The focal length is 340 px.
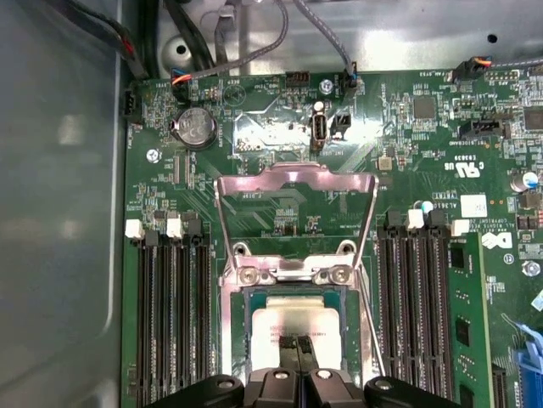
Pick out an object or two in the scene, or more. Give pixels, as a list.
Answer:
- cpu cover [294, 178]

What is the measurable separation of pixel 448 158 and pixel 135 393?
7.98 inches

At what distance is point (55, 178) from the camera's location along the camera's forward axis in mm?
131

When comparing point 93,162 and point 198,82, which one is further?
point 198,82

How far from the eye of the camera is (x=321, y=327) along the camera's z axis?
16.3 cm

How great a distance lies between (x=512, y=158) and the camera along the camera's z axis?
0.175 m

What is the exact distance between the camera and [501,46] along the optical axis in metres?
0.194

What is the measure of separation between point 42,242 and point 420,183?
0.173m

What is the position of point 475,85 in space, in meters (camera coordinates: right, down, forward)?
(0.110, -0.066, 0.179)

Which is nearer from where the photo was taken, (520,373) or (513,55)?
(520,373)

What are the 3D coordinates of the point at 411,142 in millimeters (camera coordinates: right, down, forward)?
(75, -35, 178)

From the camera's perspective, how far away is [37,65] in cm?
12.2

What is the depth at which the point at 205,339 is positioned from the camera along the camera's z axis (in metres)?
0.171

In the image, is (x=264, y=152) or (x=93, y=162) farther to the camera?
(x=264, y=152)

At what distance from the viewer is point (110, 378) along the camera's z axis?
0.167m

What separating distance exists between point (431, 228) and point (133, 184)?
0.154m

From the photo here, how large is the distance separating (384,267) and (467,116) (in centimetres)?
9.2

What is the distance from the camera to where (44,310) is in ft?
0.406
